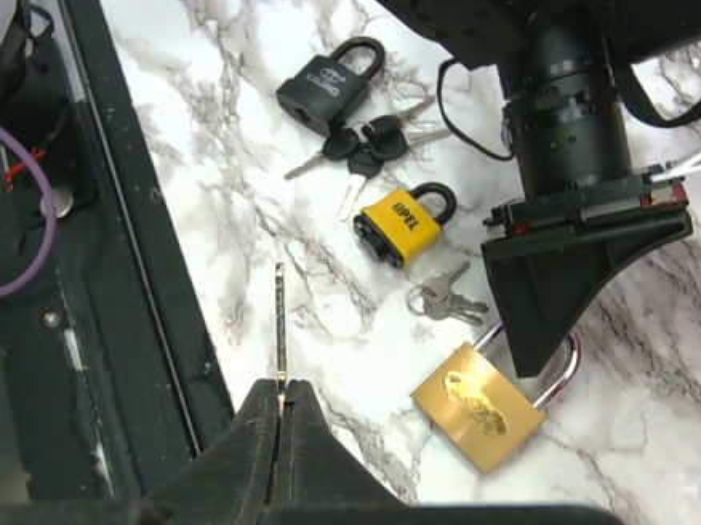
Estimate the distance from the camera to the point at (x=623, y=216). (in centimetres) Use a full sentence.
The estimated depth of the point at (x=623, y=216) from the camera is 30.5cm.
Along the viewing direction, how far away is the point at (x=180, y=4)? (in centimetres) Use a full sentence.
In this image, the depth of the point at (x=180, y=4) is roughly 58.1cm.
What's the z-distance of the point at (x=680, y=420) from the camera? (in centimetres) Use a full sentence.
The point at (x=680, y=420) lies at roughly 38.1cm from the camera.
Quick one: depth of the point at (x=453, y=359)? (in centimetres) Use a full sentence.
Relative to the camera, the point at (x=453, y=359) sits at a depth of 39.9cm.
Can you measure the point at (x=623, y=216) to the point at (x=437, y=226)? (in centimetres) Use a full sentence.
The direct distance between the point at (x=623, y=216) and the point at (x=437, y=226) works out to 14.5cm.
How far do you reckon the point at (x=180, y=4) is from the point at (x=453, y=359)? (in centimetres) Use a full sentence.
From the point at (x=180, y=4) to the point at (x=453, y=359) it is 41.3cm.
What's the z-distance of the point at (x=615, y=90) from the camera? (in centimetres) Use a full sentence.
Looking through the camera, the point at (x=615, y=90) is about 32.0cm away.
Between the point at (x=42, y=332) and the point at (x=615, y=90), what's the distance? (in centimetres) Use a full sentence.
Between the point at (x=42, y=332) and the point at (x=615, y=90), the distance is 42.0cm.
